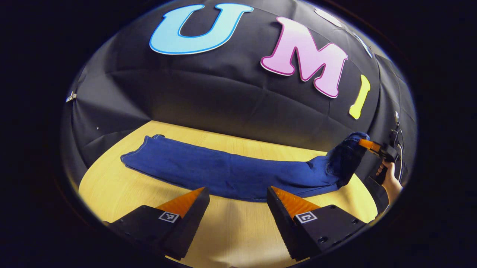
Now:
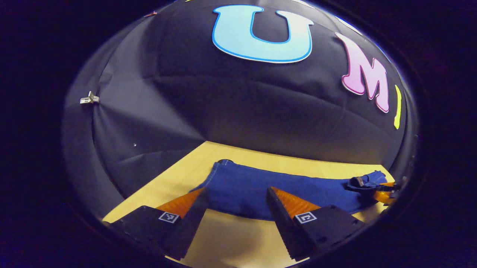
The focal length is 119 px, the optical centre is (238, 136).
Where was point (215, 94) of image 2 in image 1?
[150, 83]
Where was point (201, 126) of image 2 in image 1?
[146, 109]
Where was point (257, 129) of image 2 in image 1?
[183, 109]
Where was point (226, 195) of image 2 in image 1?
[147, 160]
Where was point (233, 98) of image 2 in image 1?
[162, 85]
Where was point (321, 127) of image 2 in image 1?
[240, 106]
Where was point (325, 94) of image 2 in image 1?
[242, 75]
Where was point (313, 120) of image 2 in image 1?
[230, 100]
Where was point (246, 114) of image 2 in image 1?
[172, 97]
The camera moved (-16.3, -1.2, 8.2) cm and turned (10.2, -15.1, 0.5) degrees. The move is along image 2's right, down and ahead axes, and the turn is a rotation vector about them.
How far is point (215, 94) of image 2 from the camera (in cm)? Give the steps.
In image 1: (150, 83)
Lens distortion: too large to triangulate
Estimated depth ≈ 34.9 cm
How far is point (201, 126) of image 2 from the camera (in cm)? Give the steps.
In image 1: (146, 109)
Lens distortion: too large to triangulate
Estimated depth ≈ 44.3 cm
